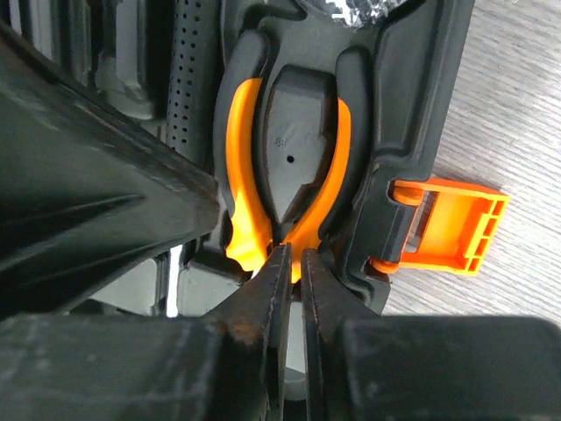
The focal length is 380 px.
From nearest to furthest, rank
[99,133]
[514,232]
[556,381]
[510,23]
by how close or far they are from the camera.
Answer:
[556,381]
[99,133]
[510,23]
[514,232]

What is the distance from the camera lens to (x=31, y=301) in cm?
9.8

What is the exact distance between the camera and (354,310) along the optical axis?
0.083m

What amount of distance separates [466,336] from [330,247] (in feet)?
0.369

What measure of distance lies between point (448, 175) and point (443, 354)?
0.133 metres

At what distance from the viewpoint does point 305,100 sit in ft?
0.445

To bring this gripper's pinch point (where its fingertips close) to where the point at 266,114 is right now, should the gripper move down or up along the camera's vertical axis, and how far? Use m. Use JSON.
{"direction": "up", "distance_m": 0.053}

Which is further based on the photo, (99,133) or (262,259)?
(262,259)

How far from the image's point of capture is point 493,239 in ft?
0.498

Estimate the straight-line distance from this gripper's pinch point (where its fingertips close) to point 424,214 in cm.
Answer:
5.6

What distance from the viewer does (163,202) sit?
11.4 centimetres

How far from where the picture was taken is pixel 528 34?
0.412 feet

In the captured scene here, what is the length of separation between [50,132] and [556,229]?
0.562 feet

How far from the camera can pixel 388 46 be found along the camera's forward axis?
117 mm

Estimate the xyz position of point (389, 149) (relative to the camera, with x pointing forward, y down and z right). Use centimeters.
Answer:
(12.4, -2.0, 3.6)

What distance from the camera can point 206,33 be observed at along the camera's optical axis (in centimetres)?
13.7

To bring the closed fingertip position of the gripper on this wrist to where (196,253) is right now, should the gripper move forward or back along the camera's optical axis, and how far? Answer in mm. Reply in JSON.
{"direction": "forward", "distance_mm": 27}

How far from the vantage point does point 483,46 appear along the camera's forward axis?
0.131 meters

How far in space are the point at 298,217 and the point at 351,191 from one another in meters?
0.028

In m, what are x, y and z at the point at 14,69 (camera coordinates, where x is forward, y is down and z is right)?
(0.070, -0.025, -0.047)

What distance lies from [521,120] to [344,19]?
7.7 centimetres

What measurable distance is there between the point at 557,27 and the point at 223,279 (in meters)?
0.157

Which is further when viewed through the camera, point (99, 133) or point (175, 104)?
point (175, 104)

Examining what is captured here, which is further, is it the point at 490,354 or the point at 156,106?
the point at 156,106

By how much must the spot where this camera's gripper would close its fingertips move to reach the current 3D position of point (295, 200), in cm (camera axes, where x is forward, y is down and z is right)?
(0.1, -2.1, 0.0)

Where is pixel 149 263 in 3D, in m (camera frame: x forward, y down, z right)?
(0.175, 0.024, -0.059)

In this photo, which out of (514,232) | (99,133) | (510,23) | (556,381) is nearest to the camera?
(556,381)
